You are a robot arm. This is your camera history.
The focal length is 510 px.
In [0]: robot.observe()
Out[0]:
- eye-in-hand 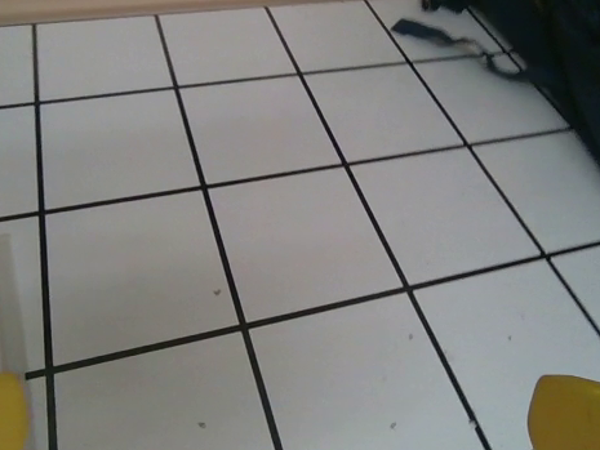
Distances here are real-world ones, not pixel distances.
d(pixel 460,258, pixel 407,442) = 12.0 centimeters
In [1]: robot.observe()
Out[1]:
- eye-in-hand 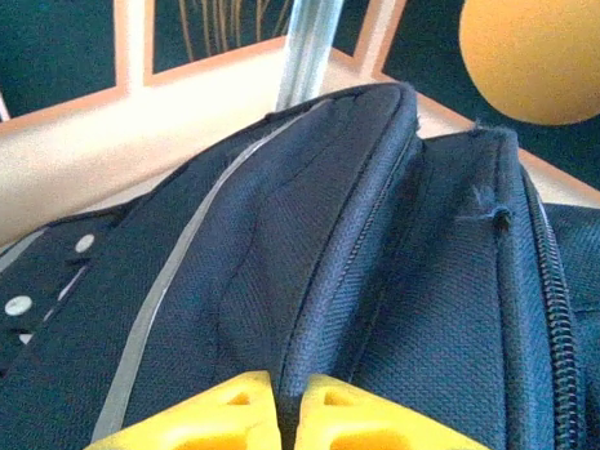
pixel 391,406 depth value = 7.9 centimeters
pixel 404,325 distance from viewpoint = 11.2 centimeters
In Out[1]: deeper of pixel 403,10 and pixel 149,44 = pixel 403,10
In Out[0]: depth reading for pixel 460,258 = 32.3 centimeters
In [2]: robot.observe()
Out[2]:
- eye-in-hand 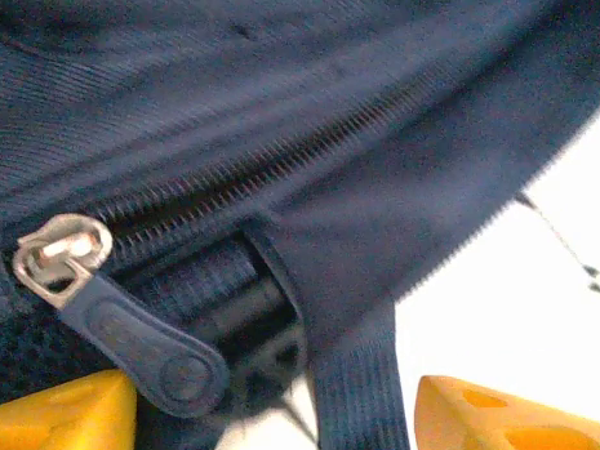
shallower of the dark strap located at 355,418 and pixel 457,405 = pixel 457,405
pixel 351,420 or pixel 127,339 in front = pixel 127,339
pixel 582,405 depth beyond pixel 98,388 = 7.8 centimeters
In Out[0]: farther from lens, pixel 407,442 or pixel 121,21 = pixel 121,21
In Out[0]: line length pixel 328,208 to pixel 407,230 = 5.2 centimeters
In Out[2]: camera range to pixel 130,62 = 8.1 centimeters
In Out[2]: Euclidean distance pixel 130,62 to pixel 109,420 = 5.7 centimeters
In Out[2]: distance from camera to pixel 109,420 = 7.7 centimeters
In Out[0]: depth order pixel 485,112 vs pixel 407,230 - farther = pixel 485,112
